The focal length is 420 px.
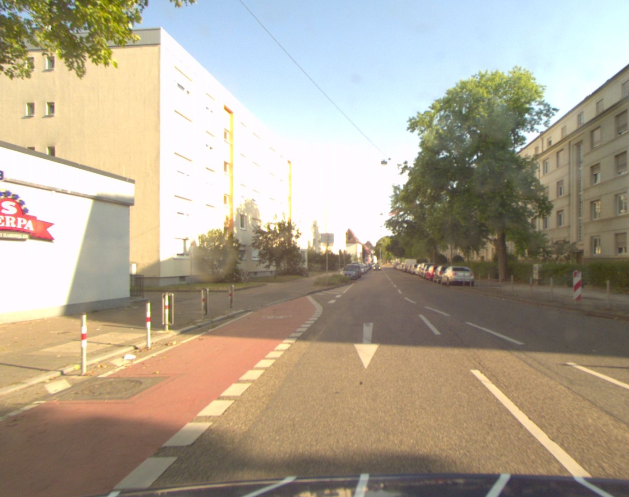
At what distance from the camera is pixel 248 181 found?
4023 cm

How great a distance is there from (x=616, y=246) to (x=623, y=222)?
1.99 m

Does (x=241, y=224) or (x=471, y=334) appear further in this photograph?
(x=241, y=224)

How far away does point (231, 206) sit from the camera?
37180 mm

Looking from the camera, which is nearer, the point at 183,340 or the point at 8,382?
the point at 8,382

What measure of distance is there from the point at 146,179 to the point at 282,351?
21580mm

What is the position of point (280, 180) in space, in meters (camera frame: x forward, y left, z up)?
(49.89, 3.60, 7.86)

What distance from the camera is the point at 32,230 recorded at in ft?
38.6

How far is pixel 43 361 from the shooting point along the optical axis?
7972mm

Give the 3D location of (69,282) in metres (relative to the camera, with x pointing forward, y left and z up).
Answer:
(12.93, 6.94, -1.01)

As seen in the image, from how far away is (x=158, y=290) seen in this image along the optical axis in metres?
24.4

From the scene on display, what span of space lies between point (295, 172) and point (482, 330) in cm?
4883

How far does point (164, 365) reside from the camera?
302 inches

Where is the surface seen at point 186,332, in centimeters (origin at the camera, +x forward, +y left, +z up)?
(1115, 322, -217)

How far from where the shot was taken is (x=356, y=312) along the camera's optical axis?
14.2 meters

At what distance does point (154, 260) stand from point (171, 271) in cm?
133

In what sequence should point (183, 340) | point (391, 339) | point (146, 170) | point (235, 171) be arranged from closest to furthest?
point (391, 339) → point (183, 340) → point (146, 170) → point (235, 171)

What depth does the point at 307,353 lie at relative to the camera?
319 inches

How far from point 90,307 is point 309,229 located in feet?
164

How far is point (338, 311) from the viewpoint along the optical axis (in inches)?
601

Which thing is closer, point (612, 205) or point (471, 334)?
point (471, 334)

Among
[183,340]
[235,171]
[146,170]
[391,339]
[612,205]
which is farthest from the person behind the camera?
[235,171]

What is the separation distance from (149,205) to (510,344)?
2373cm
